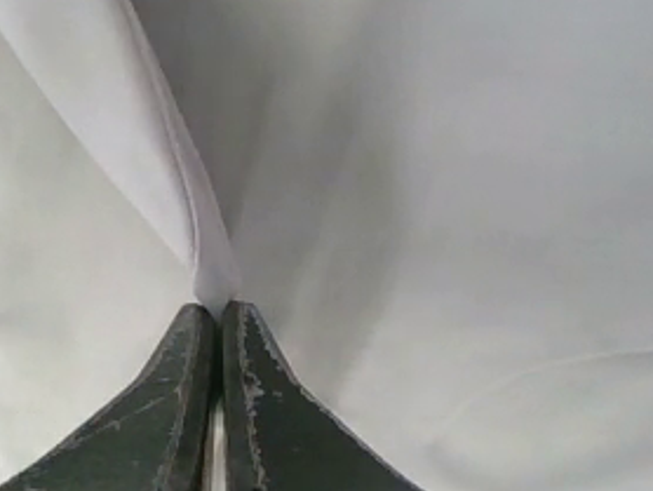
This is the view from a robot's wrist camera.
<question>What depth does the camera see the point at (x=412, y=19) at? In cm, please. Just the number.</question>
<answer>16.2</answer>
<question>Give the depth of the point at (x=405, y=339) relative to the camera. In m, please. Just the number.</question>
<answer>0.187</answer>
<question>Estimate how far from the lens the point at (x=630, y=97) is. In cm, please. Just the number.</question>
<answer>16.0</answer>
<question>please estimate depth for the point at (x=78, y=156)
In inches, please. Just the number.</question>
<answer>7.1</answer>
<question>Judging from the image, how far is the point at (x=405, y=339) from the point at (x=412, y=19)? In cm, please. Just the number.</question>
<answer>6.4</answer>
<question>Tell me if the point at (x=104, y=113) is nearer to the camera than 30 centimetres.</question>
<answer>Yes.</answer>
